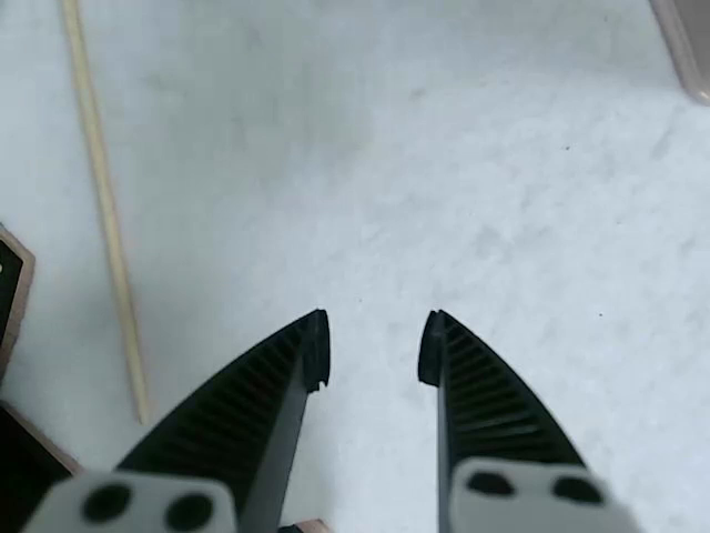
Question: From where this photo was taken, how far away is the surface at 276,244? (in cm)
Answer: The camera is 22.2 cm from the surface at 276,244.

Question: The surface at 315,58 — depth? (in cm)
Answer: The depth is 22.2 cm.

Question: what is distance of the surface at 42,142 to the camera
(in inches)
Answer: Around 8.5 in.

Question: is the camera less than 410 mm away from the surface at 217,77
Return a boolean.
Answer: True

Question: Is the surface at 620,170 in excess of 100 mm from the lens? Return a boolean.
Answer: True

